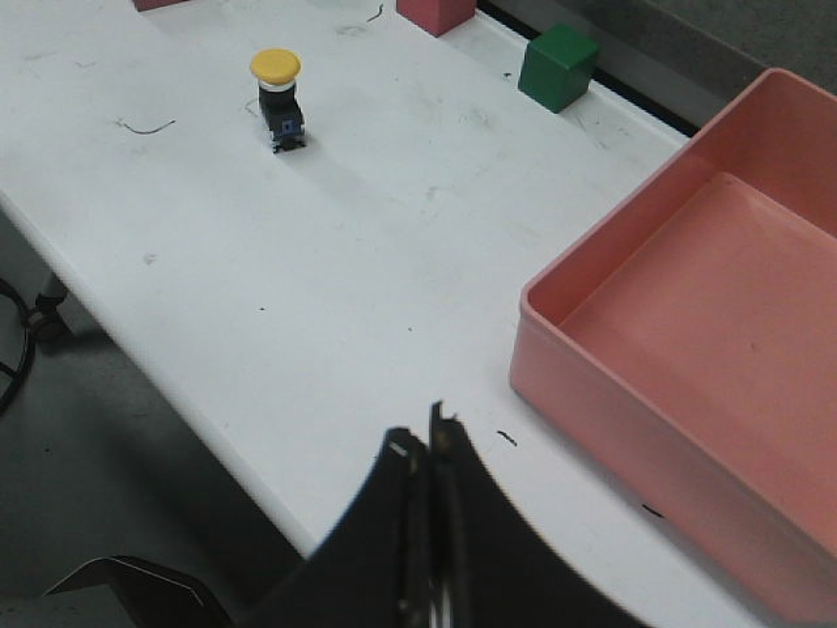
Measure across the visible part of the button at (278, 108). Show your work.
True span ~ 8.1 cm
Edges: (274, 48), (281, 150)
Span in the image = sqrt((281 - 274)**2 + (150 - 48)**2) = 102 px
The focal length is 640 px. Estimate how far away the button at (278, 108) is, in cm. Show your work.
Depth = focal length * true span / span in the image = 640 * 8.1 / 102 = 50.8 cm
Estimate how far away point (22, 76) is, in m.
0.577
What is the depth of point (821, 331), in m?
0.481
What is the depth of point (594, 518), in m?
0.399
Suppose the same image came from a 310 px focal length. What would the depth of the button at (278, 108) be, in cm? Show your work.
Depth = focal length * true span / span in the image = 310 * 8.1 / 102 = 24.6 cm
